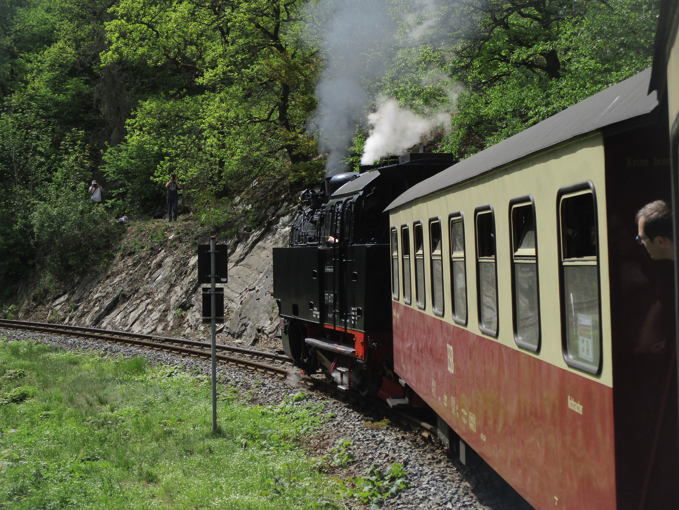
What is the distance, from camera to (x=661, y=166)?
292cm

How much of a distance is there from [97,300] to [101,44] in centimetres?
2373

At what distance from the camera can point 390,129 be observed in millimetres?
15654

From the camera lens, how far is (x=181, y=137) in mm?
26370

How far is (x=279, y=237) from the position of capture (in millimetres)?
22558

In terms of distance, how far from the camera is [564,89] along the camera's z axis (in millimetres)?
11405

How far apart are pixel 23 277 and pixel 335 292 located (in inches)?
1107

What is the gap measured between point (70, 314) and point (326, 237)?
68.0 feet

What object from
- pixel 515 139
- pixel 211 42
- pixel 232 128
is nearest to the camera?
pixel 515 139

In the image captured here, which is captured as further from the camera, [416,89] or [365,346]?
[416,89]

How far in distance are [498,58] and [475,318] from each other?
11.2 metres

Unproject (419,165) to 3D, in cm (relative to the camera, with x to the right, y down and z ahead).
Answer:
(121, -135, 980)

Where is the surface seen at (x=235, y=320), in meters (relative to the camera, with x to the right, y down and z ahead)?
(-3.32, 2.09, 20.64)

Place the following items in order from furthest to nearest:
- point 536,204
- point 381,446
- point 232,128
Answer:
point 232,128 → point 381,446 → point 536,204

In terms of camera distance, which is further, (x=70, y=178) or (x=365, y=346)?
(x=70, y=178)

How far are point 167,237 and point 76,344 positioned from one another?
9.41m

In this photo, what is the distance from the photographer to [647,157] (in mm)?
2883

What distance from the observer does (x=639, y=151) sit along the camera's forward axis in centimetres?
288

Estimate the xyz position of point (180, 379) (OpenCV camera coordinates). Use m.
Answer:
(-3.39, 2.65, 13.82)

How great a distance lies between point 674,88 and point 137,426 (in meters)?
9.36

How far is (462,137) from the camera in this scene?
14189 millimetres

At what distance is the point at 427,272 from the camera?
6799mm

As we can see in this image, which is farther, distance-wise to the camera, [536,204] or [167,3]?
[167,3]
